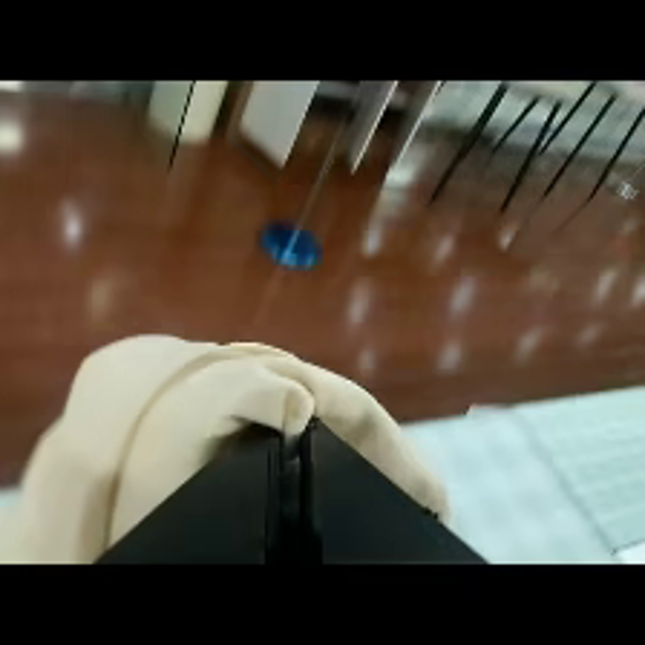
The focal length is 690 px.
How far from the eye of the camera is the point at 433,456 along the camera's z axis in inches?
40.42
